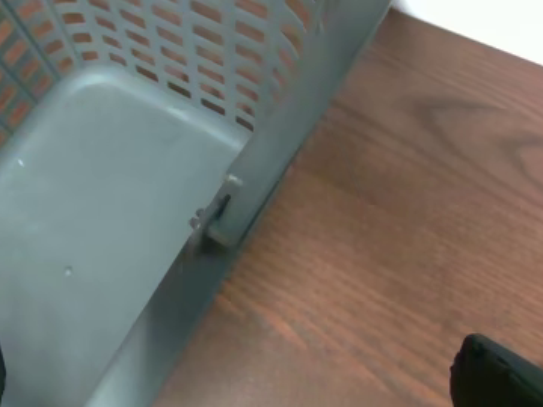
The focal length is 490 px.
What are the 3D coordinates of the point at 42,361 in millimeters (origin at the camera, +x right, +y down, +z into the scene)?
(-189, 131, 395)

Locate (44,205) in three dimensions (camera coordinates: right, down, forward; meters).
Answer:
(-0.205, 0.002, 0.428)

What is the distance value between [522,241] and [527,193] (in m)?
0.05

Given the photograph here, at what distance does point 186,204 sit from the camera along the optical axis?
1.420 feet

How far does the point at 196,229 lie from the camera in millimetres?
155

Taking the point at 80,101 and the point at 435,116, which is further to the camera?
the point at 435,116

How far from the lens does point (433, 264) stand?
1.442 ft

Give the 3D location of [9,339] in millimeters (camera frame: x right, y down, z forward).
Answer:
(-220, 115, 398)

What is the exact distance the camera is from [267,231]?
446 mm

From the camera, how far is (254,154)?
16.3 cm

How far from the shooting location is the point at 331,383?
1.336 ft

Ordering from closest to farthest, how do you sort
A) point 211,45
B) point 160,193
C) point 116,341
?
point 211,45
point 116,341
point 160,193

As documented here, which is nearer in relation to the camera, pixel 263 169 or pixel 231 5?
pixel 263 169

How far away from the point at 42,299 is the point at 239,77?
0.25m

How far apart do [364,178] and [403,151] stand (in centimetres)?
4.7

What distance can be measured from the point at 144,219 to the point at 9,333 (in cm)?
14.7

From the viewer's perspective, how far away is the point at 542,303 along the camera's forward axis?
431 mm

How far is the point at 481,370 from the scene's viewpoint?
0.09 m

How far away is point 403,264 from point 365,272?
3.4 cm

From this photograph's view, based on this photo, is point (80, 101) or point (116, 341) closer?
point (116, 341)

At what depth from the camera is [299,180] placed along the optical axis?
1.517ft

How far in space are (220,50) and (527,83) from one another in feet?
1.07

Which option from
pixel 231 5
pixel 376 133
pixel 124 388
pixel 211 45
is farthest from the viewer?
pixel 376 133
